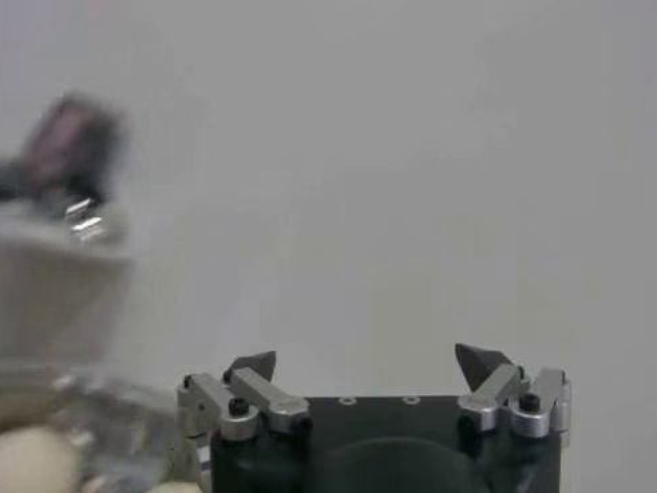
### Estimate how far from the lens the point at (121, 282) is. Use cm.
87.0 centimeters

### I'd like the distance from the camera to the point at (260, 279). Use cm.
69.1 centimeters

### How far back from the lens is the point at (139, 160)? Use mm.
940 millimeters

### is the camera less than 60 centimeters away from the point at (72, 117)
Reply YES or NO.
NO

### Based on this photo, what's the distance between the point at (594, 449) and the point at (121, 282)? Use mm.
810 millimeters

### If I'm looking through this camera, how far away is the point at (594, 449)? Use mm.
429 millimeters

